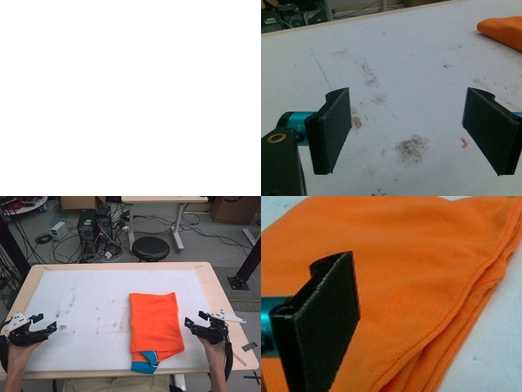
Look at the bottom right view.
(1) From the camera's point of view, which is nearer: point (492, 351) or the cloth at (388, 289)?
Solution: Point (492, 351), I think.
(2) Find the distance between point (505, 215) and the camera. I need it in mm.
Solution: 229 mm from the camera.
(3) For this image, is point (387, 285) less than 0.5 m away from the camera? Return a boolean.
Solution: True
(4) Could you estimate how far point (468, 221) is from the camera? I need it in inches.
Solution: About 9.4 in from the camera.
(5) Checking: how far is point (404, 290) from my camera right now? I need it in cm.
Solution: Its depth is about 20.9 cm.
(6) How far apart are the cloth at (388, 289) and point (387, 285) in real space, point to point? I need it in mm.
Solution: roughly 4 mm
